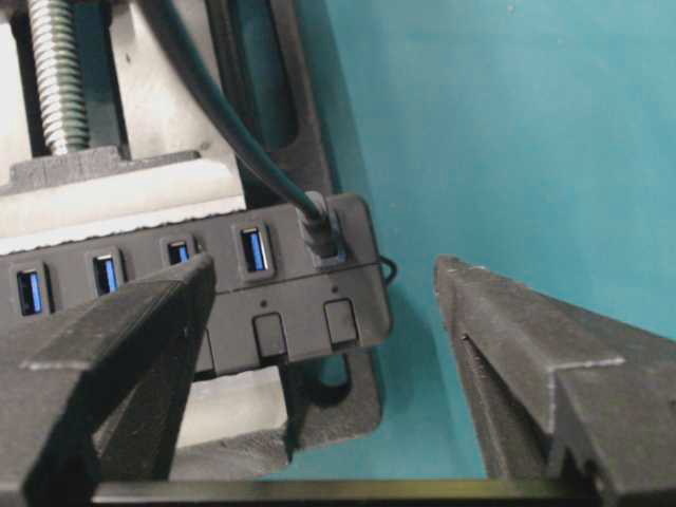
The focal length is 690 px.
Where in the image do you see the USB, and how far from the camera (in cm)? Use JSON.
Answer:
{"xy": [319, 236], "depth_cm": 17.2}

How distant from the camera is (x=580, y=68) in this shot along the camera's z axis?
0.878 ft

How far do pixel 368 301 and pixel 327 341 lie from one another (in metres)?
0.016

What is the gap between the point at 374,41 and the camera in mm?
267

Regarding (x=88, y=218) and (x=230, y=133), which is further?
(x=88, y=218)

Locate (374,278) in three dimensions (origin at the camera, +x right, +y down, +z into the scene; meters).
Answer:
(0.012, 0.005, 0.195)

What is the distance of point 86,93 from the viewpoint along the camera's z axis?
0.846ft

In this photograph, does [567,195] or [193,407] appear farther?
[567,195]

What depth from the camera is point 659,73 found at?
0.268 metres

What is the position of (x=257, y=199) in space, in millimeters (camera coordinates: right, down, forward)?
(-25, -21, 226)

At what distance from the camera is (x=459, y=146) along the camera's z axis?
0.855 feet

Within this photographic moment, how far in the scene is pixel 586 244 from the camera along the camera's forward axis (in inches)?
10.09

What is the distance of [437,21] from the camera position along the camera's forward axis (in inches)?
10.59

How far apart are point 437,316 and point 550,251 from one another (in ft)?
0.162

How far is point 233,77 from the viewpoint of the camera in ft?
0.806

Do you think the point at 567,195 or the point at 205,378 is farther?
the point at 567,195

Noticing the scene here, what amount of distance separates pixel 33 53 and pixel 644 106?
227 mm

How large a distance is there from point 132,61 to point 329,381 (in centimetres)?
12.9
